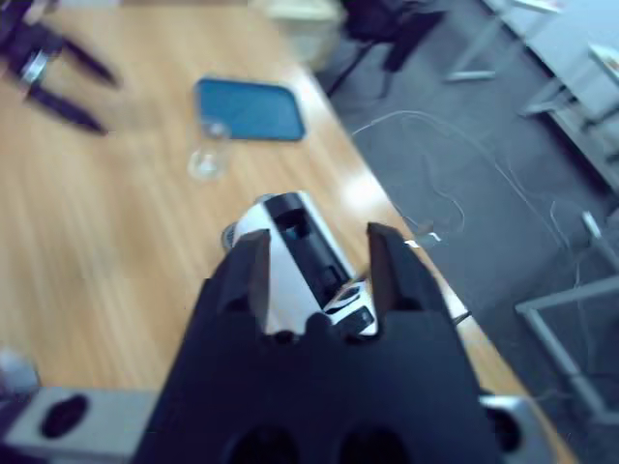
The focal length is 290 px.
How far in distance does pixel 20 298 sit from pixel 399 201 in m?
1.725

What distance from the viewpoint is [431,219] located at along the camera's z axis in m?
1.825

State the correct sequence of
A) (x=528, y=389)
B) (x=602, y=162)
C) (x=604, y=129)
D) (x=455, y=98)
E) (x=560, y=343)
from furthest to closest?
(x=604, y=129) → (x=602, y=162) → (x=455, y=98) → (x=560, y=343) → (x=528, y=389)

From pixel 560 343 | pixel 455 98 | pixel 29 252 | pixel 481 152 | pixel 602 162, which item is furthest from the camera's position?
pixel 602 162

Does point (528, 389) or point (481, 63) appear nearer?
point (528, 389)

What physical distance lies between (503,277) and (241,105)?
1847 mm

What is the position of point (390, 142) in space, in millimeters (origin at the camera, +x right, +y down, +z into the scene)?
(508, -723, 2007)

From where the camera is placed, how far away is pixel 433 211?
186.3 centimetres

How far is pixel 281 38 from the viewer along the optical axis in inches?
32.58

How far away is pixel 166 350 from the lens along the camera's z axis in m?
0.423

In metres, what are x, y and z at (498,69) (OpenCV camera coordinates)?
(1.884, -1.844, 2.953)

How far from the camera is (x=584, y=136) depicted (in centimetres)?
288.7

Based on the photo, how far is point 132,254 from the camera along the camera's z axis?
46.4 cm

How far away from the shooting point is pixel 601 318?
1946mm

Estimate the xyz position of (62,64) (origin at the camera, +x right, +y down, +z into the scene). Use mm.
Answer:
(-518, -369, 560)

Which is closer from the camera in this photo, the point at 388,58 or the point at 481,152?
the point at 388,58

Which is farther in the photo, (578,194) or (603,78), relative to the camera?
(603,78)

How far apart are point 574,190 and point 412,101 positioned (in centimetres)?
174.1

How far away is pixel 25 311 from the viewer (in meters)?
0.388

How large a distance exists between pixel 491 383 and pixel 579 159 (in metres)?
3.504

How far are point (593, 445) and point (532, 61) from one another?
13.720 ft

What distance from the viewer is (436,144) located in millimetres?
2185

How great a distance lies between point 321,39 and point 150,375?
1494 mm
